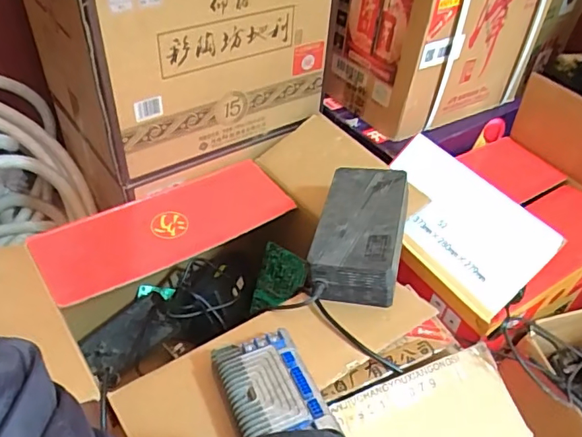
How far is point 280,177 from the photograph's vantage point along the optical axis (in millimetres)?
830

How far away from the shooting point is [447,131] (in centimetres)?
89.6

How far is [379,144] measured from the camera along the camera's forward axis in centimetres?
86.2

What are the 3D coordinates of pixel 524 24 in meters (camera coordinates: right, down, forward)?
(0.393, -0.325, 0.857)

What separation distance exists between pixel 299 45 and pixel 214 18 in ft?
0.570

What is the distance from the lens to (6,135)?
2.981 ft

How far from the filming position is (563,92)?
808mm

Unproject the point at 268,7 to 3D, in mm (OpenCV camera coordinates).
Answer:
(-30, -290, 701)

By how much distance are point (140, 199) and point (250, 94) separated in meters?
0.232

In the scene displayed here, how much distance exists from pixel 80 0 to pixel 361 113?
502 millimetres

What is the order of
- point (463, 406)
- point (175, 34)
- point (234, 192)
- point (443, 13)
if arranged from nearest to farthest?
point (463, 406) → point (175, 34) → point (443, 13) → point (234, 192)

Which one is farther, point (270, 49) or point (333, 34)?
point (333, 34)

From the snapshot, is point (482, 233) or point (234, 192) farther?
point (234, 192)

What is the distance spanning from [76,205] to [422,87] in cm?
64.9

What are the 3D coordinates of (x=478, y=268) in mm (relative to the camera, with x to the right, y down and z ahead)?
(253, 68, 689)

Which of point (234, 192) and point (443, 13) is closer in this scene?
point (443, 13)

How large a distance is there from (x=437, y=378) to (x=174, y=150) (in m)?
0.485

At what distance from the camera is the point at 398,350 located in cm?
58.5

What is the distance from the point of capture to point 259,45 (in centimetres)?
74.2

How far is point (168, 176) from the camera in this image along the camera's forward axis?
2.581ft

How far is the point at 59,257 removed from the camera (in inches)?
27.17

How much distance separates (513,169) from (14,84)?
914 mm

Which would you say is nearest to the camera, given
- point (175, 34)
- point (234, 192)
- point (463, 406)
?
point (463, 406)
